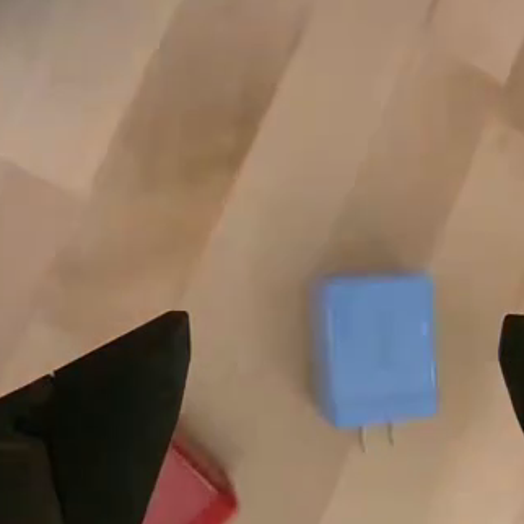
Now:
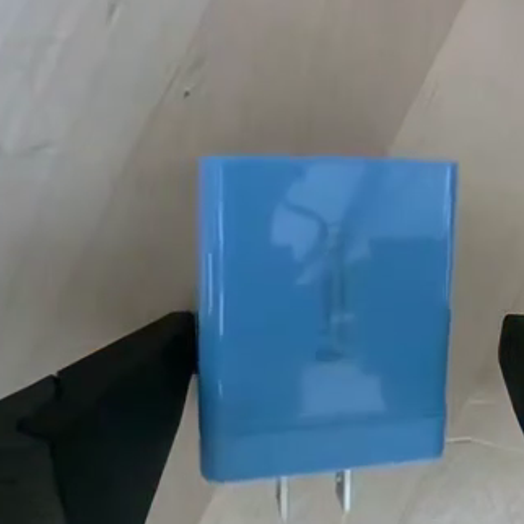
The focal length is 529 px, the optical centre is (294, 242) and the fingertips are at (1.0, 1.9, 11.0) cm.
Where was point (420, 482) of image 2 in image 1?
[430, 432]
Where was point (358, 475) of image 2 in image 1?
[397, 429]
